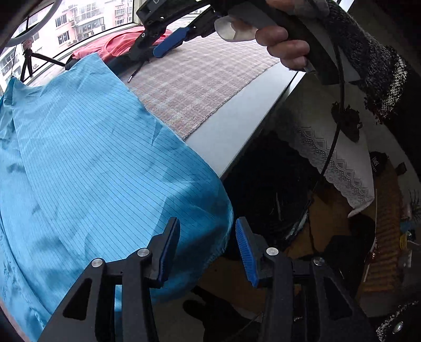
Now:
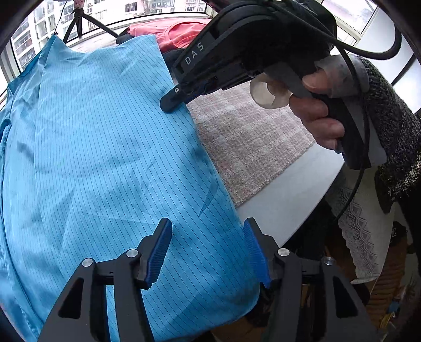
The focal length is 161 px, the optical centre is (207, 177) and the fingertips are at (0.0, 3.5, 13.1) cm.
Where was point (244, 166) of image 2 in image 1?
[182, 114]
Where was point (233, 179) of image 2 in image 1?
[176, 123]
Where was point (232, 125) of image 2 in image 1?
[168, 93]
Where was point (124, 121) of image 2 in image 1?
[90, 117]
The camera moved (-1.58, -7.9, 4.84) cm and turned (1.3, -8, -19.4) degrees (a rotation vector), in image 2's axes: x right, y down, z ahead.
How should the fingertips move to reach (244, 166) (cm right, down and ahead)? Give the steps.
Same point in image 1: (182, 114)
Lens distortion: too large to triangulate
Estimated depth ≈ 18.5 cm
Right of the camera = (x − centre x) × depth / focal length = (244 − 207) × 18.5 / 161 = 4.3 cm
Down from the camera = (y − centre y) × depth / focal length = (166 − 177) × 18.5 / 161 = -1.3 cm
Offset = (right, down, depth) − fingertips = (4.3, -1.3, 18.5) − (0.0, 3.5, 13.1) = (4.3, -4.8, 5.4) cm
Would closing now pinch that exact spot? no
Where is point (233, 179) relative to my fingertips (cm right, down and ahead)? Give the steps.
Same point in image 1: (176, 123)
Lens distortion: small
Corrected for the turn = (176, 123) rotated by (-1.3, 8, 19.4) degrees = (217, 124)
Parallax in y = 124 − 179 = -55 px
Pixels from centre = 124 − 177 = -53 px
Depth = (focal length × move down − pixels from centre × move ahead) / parallax = (161 × (-7.9) − (-53) × 4.84) / (-55) = (-1271.9 − (-256.52)) / (-55) = -1015.38 / (-55) = 18.5 cm
Right of the camera = (x − centre x) × depth / focal length = (233 − 207) × 18.5 / 161 = 3.0 cm
Down from the camera = (y − centre y) × depth / focal length = (179 − 177) × 18.5 / 161 = 0.2 cm
Offset = (right, down, depth) − fingertips = (3.0, 0.2, 18.5) − (0.0, 3.5, 13.1) = (3.0, -3.3, 5.4) cm
Would closing now pinch that exact spot? no
